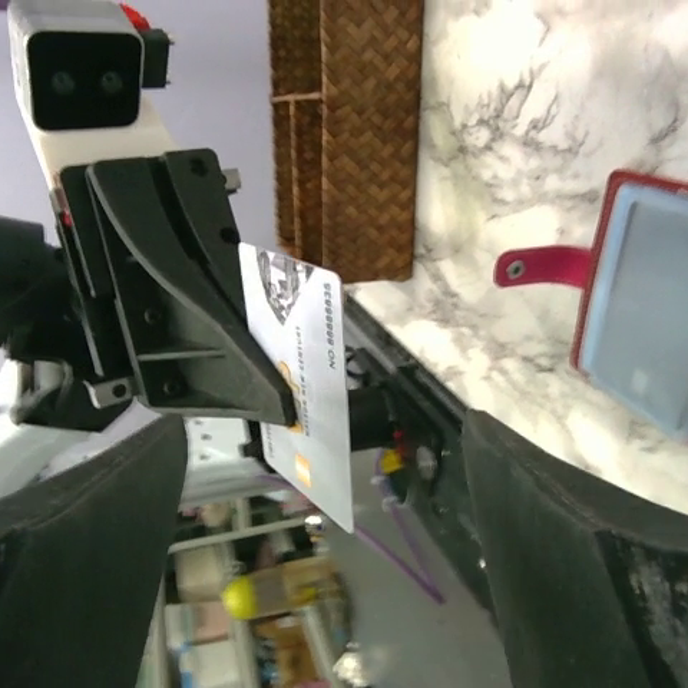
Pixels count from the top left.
Q: lateral offset of the white card at (301, 387) from the end effector's fingertips. Answer in a sentence. Answer: To line the gripper up with the white card at (301, 387), it needs to move 8 mm left.
What's the distance to the white card at (301, 387) from the camera position? Answer in a sentence. Answer: From where the picture was taken, the white card at (301, 387) is about 176 mm away.
